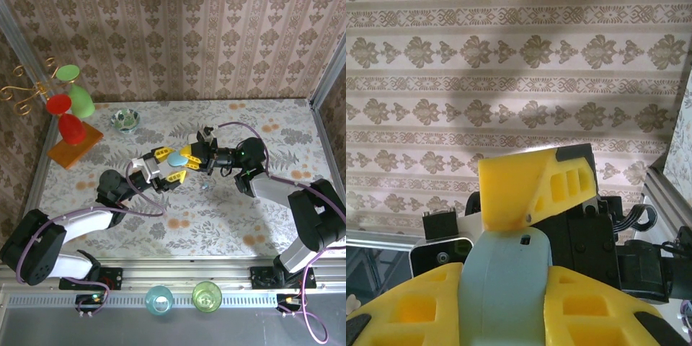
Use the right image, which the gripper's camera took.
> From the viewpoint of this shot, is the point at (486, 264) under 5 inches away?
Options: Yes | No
Yes
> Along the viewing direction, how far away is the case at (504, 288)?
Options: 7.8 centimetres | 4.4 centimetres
7.8 centimetres
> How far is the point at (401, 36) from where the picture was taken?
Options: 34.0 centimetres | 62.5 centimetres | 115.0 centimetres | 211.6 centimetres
62.5 centimetres
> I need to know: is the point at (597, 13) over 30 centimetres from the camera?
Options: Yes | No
Yes
